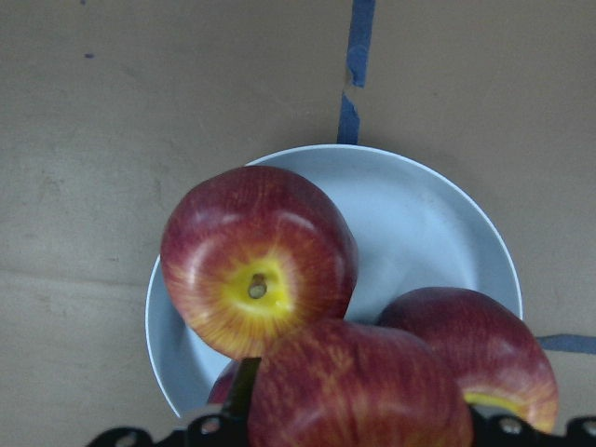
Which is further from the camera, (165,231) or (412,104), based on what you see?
(412,104)

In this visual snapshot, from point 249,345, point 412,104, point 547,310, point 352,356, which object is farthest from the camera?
point 547,310

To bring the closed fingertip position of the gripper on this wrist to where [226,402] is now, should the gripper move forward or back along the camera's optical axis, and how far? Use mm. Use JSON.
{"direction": "back", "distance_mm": 42}

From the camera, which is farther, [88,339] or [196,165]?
[88,339]

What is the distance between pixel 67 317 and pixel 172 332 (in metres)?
0.061

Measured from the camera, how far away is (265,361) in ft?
0.406

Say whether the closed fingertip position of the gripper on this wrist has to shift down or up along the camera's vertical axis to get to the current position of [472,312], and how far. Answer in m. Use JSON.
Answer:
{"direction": "up", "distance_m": 0.022}

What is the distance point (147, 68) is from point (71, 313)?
0.447ft

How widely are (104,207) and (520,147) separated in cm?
20.8

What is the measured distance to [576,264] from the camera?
220 mm

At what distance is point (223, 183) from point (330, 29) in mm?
93

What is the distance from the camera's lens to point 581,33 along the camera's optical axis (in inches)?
7.72

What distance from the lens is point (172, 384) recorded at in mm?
224

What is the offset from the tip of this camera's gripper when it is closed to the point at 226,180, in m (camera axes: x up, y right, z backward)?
(0.074, -0.040, -0.006)

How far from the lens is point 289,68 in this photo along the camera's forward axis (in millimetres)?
203

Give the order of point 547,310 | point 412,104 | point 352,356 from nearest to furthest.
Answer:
point 352,356 → point 412,104 → point 547,310

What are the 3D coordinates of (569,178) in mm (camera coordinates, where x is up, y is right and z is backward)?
(22, 131, -210)

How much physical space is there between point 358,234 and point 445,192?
45mm

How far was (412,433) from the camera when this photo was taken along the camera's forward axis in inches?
3.98

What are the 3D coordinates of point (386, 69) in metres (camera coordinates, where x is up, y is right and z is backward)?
(0.072, 0.041, -0.202)

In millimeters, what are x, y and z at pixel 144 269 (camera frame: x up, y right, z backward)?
(-24, -82, -228)

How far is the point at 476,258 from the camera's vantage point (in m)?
0.212

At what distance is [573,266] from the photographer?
220 mm

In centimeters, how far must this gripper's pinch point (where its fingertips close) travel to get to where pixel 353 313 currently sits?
6.4

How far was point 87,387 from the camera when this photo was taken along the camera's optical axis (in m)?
0.245

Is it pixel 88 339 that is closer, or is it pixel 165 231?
pixel 165 231

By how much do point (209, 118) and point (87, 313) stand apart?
12.5cm
